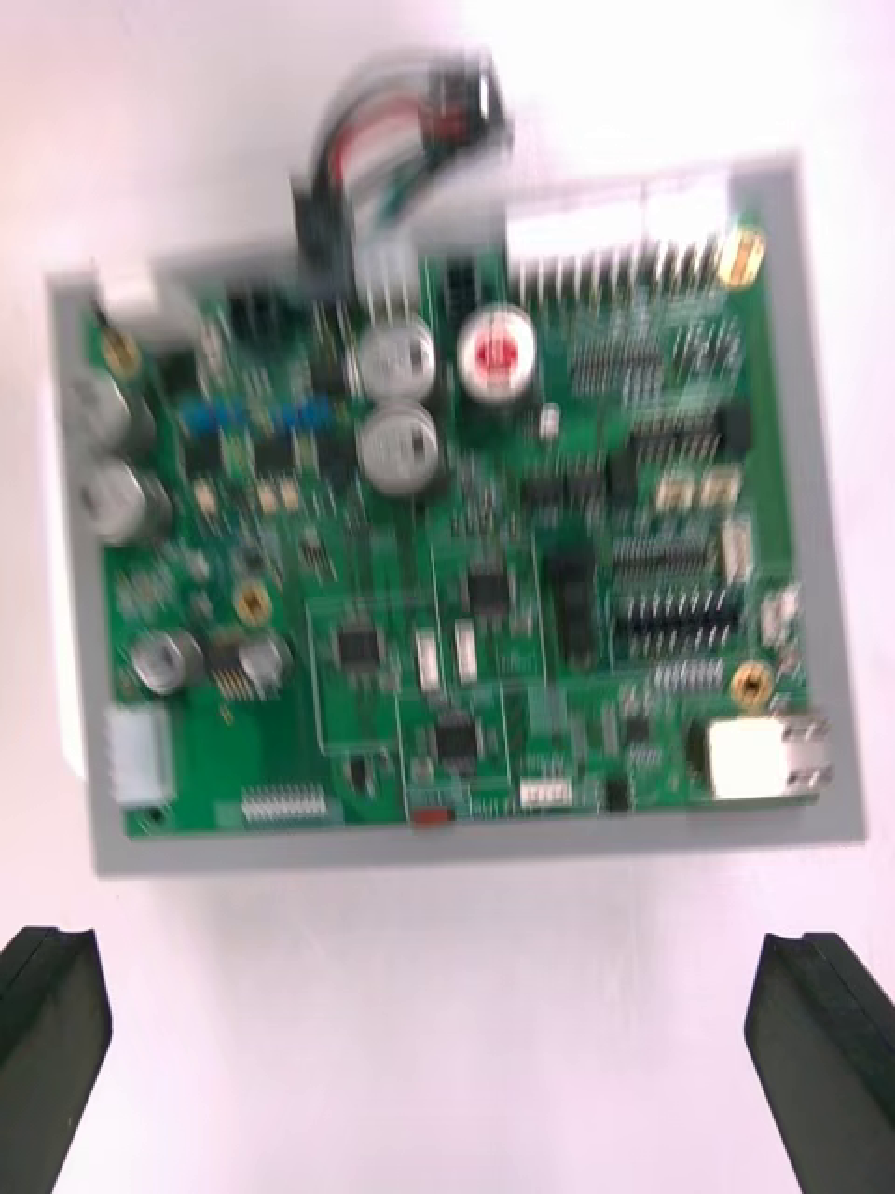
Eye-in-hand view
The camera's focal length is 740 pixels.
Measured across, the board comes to 16.8 centimeters.
